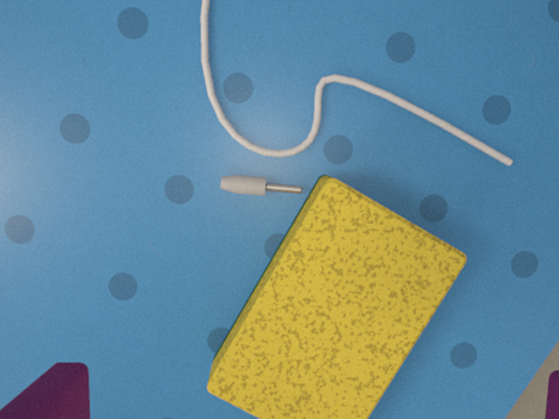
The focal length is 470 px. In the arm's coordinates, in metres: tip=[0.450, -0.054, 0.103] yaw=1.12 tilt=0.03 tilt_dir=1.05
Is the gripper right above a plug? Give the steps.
Plug: pixel (255, 185)
Where the gripper would land: (289, 275)
Offset right in the picture ≈ -0.016 m
Offset up in the picture ≈ 0.038 m
Picture right, in the arm's axes = (cos(yaw), sin(yaw)) = (cos(1.12), sin(1.12)) = (0.436, 0.900)
Picture up, in the arm's axes = (-sin(yaw), cos(yaw)) = (-0.900, 0.436)
Move = offset right · picture right + offset up · picture up = -0.016 · (0.436, 0.900) + 0.038 · (-0.900, 0.436) = (-0.041, 0.002) m
Target = tip + move = (0.450, -0.054) + (-0.041, 0.002) = (0.409, -0.052) m
Length of the move = √((-0.041)² + 0.002²) = 0.041 m
Lined up (within 0.02 m)? 0.041 ≥ 0.02, so no
